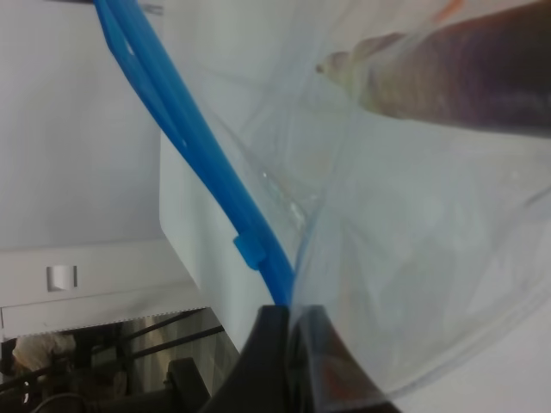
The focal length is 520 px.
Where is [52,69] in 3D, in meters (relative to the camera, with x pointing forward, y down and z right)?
(0.760, -0.198, -0.324)

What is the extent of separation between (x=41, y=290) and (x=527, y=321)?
1.377m

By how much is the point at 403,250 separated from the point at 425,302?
1.28 inches

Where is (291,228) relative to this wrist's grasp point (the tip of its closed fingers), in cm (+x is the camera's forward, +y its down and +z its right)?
(29.6, -1.3, 0.8)

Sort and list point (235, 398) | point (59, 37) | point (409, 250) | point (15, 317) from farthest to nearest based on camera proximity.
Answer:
point (15, 317), point (59, 37), point (409, 250), point (235, 398)

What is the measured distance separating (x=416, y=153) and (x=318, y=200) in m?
0.102

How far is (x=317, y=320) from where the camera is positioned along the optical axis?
0.107m

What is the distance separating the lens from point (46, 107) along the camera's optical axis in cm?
78.0

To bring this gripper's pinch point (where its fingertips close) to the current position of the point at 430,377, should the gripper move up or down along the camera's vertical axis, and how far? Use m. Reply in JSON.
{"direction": "down", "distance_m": 0.068}

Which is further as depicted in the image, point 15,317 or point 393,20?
point 15,317

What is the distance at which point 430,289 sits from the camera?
0.978ft

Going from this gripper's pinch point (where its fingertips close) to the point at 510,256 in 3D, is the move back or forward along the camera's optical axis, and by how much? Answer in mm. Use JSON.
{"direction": "forward", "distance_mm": 132}

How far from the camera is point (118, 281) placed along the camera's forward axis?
1458 millimetres

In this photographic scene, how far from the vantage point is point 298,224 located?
16.00 inches

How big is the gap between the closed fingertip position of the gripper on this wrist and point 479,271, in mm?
179

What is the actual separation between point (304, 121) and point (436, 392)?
0.700ft

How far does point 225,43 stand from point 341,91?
0.222 metres

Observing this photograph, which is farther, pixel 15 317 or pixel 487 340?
pixel 15 317

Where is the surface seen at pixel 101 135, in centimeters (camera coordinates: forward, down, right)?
(83.2, -11.3, -27.8)

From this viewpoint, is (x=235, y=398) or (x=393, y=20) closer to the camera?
(x=235, y=398)

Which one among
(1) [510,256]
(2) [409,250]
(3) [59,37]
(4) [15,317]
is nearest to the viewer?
(1) [510,256]

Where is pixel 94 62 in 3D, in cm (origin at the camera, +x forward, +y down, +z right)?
(78.1, -21.4, -27.1)

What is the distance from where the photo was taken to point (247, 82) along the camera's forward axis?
19.60 inches

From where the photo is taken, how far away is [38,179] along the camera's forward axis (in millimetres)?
821

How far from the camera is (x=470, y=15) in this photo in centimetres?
25.8

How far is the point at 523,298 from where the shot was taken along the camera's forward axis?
0.248 metres
